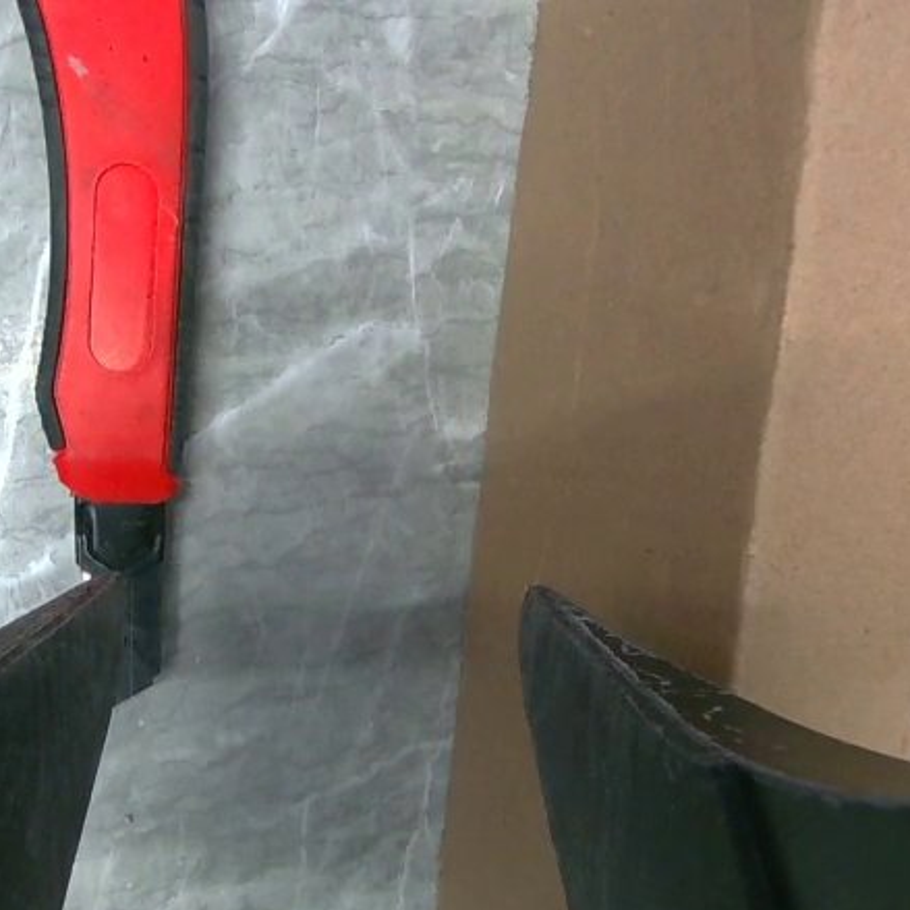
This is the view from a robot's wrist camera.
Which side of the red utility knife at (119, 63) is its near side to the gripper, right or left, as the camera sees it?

right

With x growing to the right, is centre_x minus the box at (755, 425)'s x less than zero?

yes

